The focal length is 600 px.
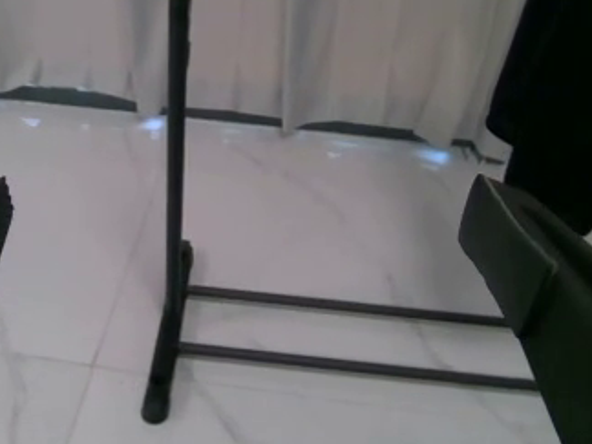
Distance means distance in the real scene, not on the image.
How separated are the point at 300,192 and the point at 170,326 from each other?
578mm

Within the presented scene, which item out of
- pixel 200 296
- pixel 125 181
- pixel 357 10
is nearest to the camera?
pixel 200 296

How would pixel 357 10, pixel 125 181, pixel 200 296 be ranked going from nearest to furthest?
pixel 200 296 < pixel 125 181 < pixel 357 10

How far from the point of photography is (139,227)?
125.7 centimetres

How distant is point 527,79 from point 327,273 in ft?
1.752

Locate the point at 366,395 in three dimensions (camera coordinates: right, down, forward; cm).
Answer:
(10.9, 28.1, 100.0)

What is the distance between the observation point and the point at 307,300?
3.749 ft

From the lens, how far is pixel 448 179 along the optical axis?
1599mm

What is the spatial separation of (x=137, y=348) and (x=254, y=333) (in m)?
0.210

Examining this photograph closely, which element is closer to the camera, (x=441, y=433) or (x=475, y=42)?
(x=441, y=433)

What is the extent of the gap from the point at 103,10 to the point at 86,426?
1.117 meters

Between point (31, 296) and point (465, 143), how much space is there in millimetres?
1231

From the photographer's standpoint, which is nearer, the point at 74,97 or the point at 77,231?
the point at 77,231

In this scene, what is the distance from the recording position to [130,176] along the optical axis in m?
1.410

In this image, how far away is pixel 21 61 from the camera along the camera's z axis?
160.1 cm

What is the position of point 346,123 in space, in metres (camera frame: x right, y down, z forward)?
(0.135, -0.276, 1.719)

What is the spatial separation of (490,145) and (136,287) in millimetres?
1041

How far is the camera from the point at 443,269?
4.281 feet

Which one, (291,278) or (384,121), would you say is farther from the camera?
(384,121)

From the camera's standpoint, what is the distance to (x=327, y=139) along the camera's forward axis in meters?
1.682

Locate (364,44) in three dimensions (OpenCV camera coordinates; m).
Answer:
(0.176, -0.470, 1.627)

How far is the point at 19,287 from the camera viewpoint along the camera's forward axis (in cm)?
105.1

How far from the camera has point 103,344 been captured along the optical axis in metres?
0.982
